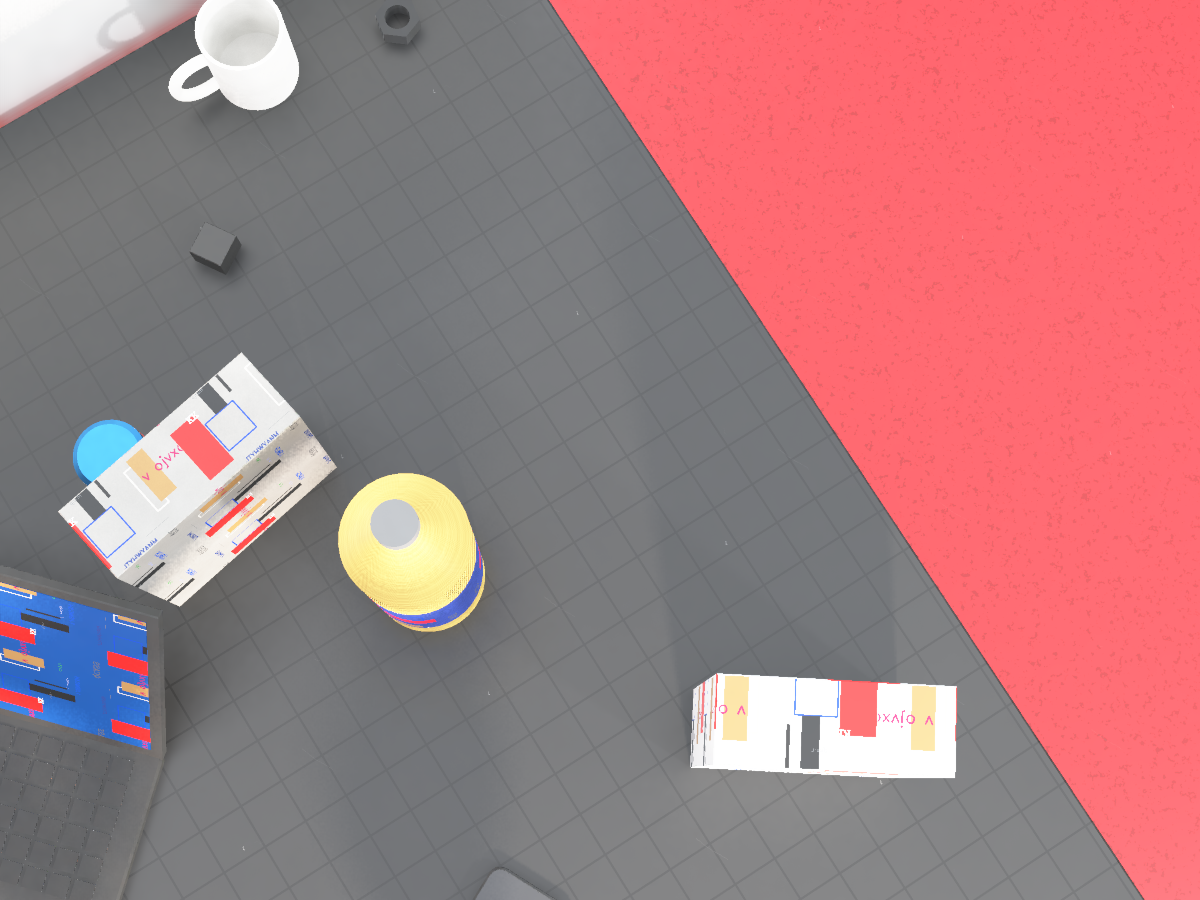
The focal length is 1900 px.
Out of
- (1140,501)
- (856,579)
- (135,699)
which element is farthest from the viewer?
(1140,501)

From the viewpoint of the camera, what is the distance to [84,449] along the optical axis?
136.3 cm

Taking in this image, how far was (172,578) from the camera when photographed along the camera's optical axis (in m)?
1.386

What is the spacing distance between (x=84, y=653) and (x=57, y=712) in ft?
0.308

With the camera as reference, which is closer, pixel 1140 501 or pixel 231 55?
pixel 231 55

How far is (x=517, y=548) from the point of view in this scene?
149.1 cm

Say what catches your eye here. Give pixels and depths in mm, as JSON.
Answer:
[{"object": "box", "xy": [200, 485], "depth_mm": 1280}]

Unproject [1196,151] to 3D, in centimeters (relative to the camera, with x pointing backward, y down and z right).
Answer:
(-250.7, -39.4, 78.8)

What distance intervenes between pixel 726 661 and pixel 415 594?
0.331 meters

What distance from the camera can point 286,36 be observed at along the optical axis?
1484mm

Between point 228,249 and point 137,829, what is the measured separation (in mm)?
454

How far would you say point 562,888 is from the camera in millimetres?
1447

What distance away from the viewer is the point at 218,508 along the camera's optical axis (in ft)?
4.340

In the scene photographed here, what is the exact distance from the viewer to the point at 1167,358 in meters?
2.458

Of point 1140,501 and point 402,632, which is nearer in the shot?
point 402,632

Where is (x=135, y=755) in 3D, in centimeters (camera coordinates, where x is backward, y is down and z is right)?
(-144.6, 23.3, -35.4)

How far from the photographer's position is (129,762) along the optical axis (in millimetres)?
1444

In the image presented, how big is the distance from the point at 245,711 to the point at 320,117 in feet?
1.584
